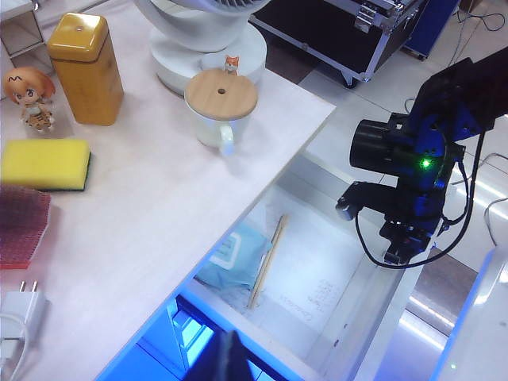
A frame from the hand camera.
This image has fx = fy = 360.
To reach the drawer near [381, 318], the hand has to go right.
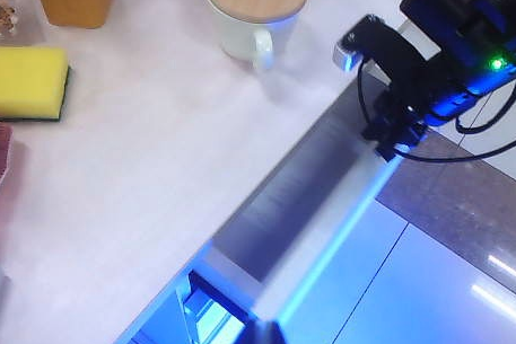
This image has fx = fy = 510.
To reach the lidded white mug near [252, 6], the hand has to go left.
